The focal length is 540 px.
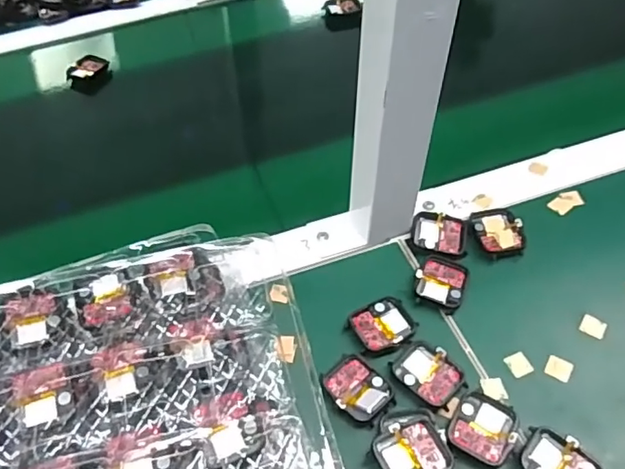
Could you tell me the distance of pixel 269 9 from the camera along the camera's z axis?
74.1 centimetres

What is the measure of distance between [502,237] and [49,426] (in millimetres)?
357

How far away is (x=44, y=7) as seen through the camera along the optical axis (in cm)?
69.4

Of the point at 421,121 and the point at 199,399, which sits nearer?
the point at 199,399

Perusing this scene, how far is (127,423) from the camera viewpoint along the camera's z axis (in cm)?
29.3

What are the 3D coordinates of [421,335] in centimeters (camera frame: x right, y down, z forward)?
(7.8, 7.4, 39.8)

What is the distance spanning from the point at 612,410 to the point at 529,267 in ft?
0.39

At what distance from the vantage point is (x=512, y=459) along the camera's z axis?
0.35m

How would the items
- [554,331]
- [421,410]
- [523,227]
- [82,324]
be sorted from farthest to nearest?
[523,227] > [554,331] > [421,410] > [82,324]

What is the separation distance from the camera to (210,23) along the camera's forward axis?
750 millimetres

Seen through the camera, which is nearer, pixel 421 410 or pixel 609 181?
pixel 421 410

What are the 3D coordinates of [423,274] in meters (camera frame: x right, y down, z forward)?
(0.085, 0.031, 0.428)

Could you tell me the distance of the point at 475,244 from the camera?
0.45 metres

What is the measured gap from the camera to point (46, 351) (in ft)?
1.03

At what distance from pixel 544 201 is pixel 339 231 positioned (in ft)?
0.59

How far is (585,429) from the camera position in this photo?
1.179ft

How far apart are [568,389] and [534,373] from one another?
0.02 metres

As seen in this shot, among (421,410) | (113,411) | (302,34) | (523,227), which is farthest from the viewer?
(302,34)

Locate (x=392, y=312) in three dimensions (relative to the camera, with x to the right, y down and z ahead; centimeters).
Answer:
(5.9, 5.9, 41.1)

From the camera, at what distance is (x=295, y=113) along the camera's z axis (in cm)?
83.0

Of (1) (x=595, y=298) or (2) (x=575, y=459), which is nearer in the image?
(2) (x=575, y=459)

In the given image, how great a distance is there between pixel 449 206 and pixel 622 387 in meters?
0.19

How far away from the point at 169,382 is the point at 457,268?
242mm
